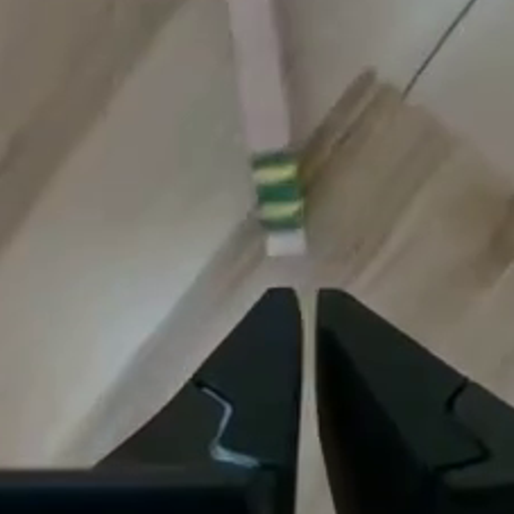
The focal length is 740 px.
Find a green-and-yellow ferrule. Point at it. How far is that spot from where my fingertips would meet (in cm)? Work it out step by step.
Where the fingertips would meet: pixel (320, 327), depth ≈ 11.0 cm
Green-and-yellow ferrule: pixel (275, 166), depth ≈ 13.0 cm
Ahead = object depth - fingertip depth = 13.0 - 11.0 = 2.0 cm
Right of the fingertips ≈ -0.6 cm
Down from the fingertips ≈ -2.5 cm
Total distance = sqrt(ahead^2 + right^2 + down^2) = sqrt(2.0^2 + (-0.6)^2 + (-2.5)^2) = 3.3 cm
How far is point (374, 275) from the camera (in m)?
0.134
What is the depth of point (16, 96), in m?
0.130
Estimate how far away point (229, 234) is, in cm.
13.4
